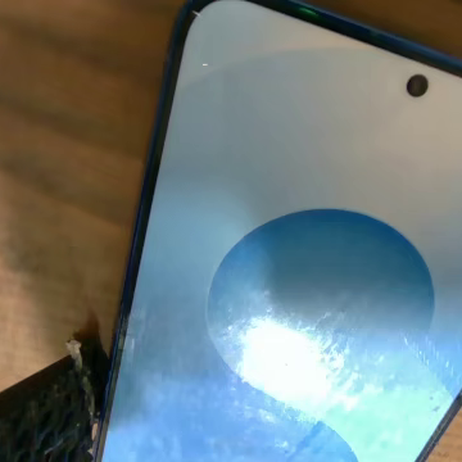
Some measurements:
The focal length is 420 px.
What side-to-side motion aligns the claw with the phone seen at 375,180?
Right by 17 mm
